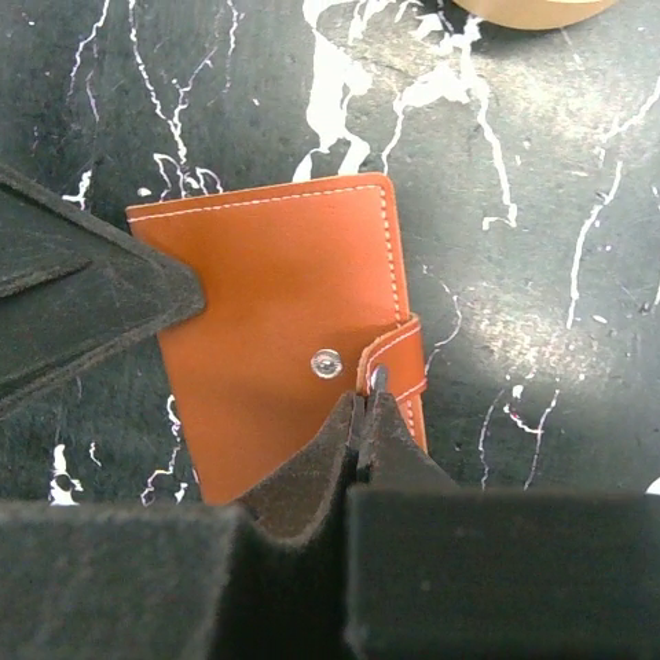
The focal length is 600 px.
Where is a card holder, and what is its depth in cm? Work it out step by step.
Pixel: (288, 246)
Endpoints: (164, 358), (407, 299)
Apparent size = sqrt((407 - 164)^2 + (358 - 299)^2) = 250 px
Real size: about 7.6 cm
Depth = focal length * real size / apparent size = 600 * 7.6 / 250 = 18.2 cm
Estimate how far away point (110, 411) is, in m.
0.203
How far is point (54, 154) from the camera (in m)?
0.180
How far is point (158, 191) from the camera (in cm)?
18.4
